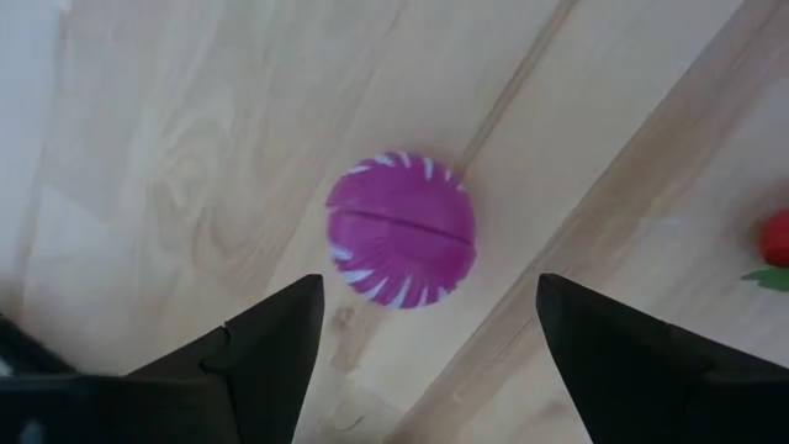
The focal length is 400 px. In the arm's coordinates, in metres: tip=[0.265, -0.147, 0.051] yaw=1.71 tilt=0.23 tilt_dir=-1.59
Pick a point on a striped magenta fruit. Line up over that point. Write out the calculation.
Striped magenta fruit: pixel (401, 231)
Where the gripper would land: (444, 263)
Offset right in the picture ≈ -0.014 m
Offset up in the picture ≈ 0.011 m
Picture right, in the arm's axes = (cos(yaw), sin(yaw)) = (cos(1.71), sin(1.71)) = (-0.139, 0.990)
Picture up, in the arm's axes = (-sin(yaw), cos(yaw)) = (-0.990, -0.139)
Move = offset right * picture right + offset up * picture up = -0.014 * (-0.139, 0.990) + 0.011 * (-0.990, -0.139) = (-0.009, -0.015) m
New position = tip + move = (0.265, -0.147) + (-0.009, -0.015) = (0.256, -0.162) m
Distance to move = sqrt((-0.009)^2 + (-0.015)^2) = 0.017 m
Lined up already (within 0.02 m)? 0.017 < 0.02, so yes
